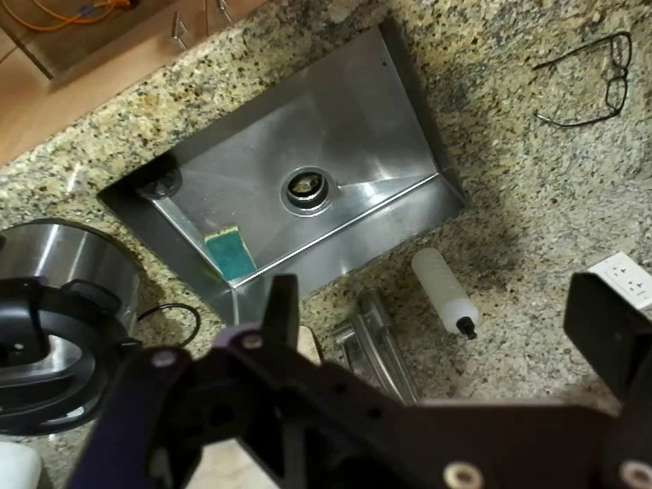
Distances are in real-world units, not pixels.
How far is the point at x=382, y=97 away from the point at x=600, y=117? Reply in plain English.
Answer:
Taking depth into account, the point at x=382, y=97 and the point at x=600, y=117 are 38.5 centimetres apart.
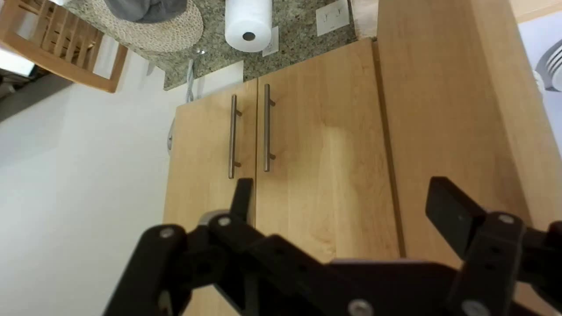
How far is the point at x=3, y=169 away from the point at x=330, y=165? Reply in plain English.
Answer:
Taking depth into account, the point at x=3, y=169 and the point at x=330, y=165 are 250.7 centimetres apart.
